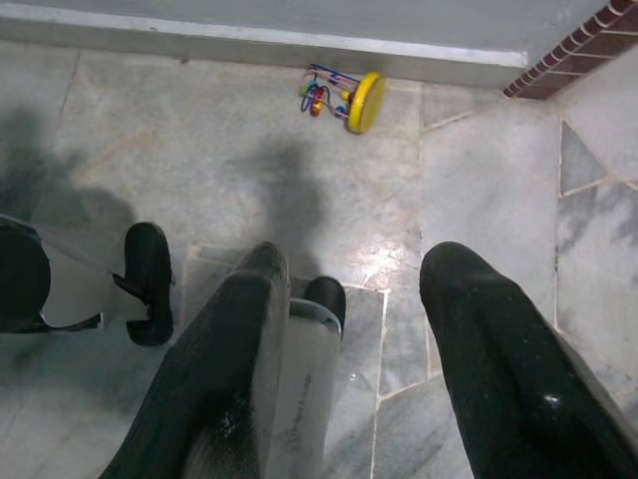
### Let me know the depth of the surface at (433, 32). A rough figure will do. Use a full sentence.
Looking through the camera, the surface at (433, 32) is about 0.52 m away.

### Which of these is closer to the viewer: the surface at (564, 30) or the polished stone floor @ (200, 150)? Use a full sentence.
When the surface at (564, 30) and the polished stone floor @ (200, 150) are compared by distance to the camera, the closer is the surface at (564, 30).

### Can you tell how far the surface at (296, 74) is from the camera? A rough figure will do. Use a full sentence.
The surface at (296, 74) lies at roughly 0.65 m from the camera.

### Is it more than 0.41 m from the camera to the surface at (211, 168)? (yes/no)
Yes.

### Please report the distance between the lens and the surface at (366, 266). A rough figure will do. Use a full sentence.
The depth of the surface at (366, 266) is 0.65 m.

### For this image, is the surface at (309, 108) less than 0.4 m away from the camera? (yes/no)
No.

